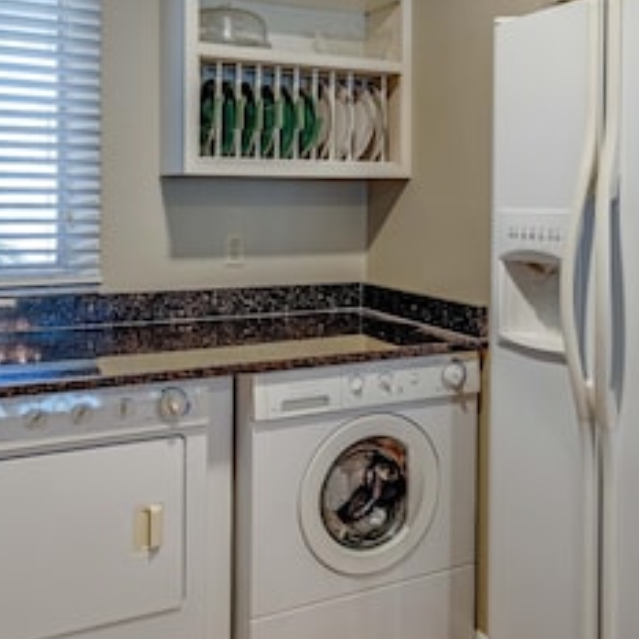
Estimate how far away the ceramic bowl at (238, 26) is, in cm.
272.7
